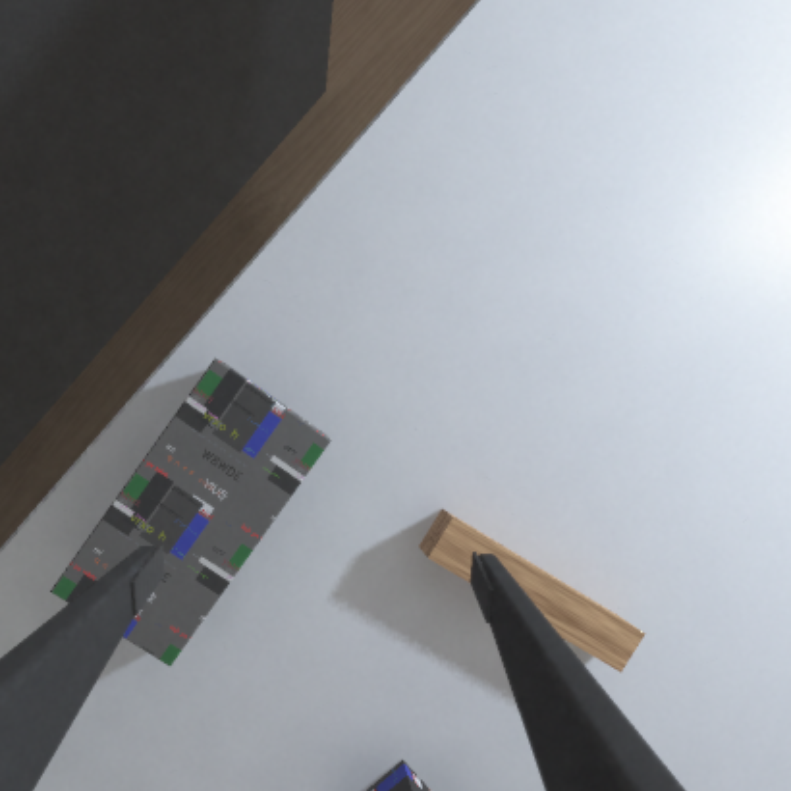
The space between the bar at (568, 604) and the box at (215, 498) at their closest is 73 mm.
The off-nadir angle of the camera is 9 degrees.
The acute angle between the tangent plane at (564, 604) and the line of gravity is 90 degrees.
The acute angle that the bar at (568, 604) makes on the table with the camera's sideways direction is 32 degrees.
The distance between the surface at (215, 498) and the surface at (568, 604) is 186 mm.
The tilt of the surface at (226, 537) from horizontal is 0 degrees.
